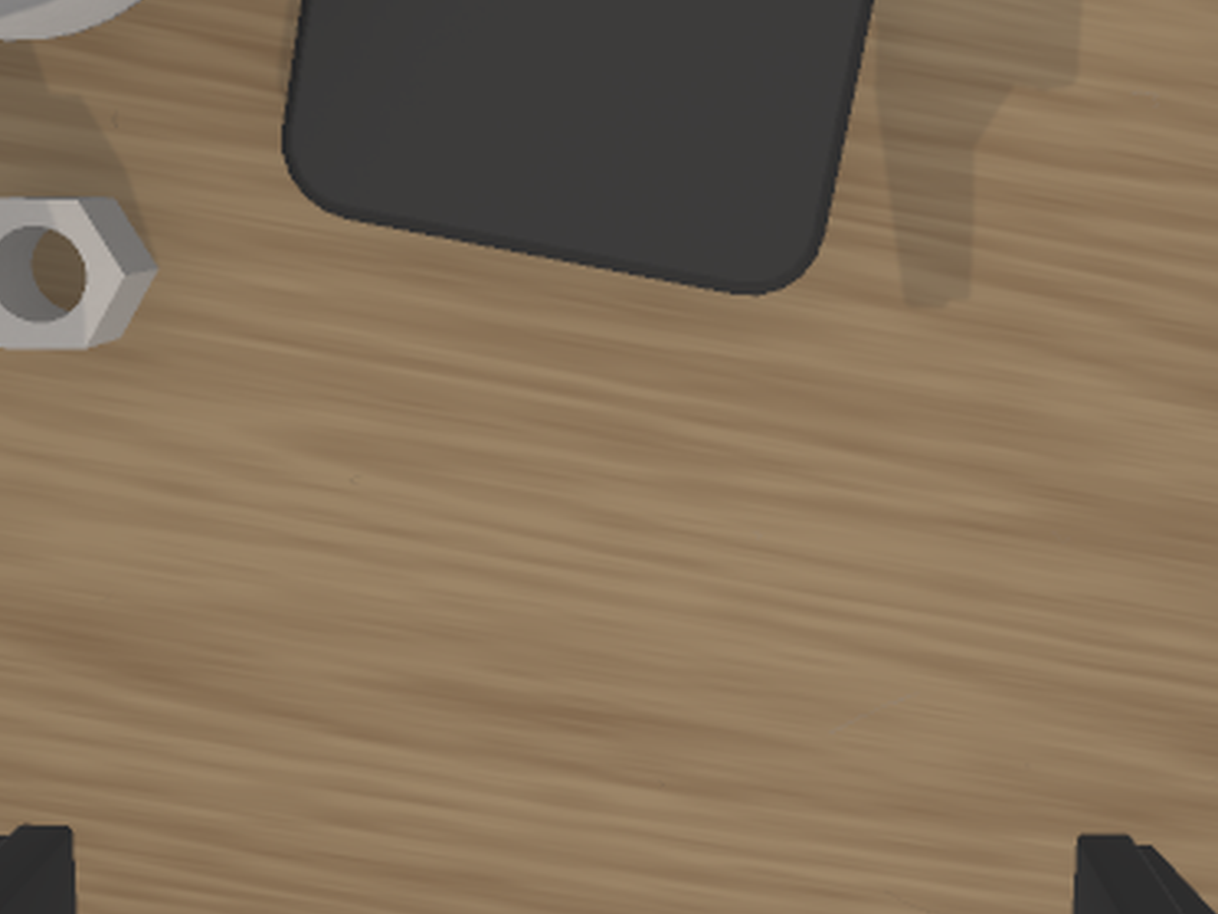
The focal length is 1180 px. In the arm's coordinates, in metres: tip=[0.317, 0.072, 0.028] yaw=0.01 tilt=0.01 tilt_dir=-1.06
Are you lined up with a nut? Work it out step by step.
Nut: at (14, 286)
Where the gripper would land: (607, 686)
Gap right in the picture ≈ -0.078 m
Gap up in the picture ≈ 0.058 m
Picture right, in the arm's axes = (cos(yaw), sin(yaw)) = (cos(0.01), sin(0.01)) = (1.000, 0.010)
Picture up, in the arm's axes = (-sin(yaw), cos(yaw)) = (-0.010, 1.000)
Move = gap right × picture right + gap up × picture up = -0.078 × (1.000, 0.010) + 0.058 × (-0.010, 1.000) = (-0.079, 0.057) m
New position = tip + move = (0.317, 0.072) + (-0.079, 0.057) = (0.238, 0.129) m
Length of the move = √((-0.079)² + 0.057²) = 0.097 m
Lined up (within 0.02 m)? 0.097 ≥ 0.02, so no
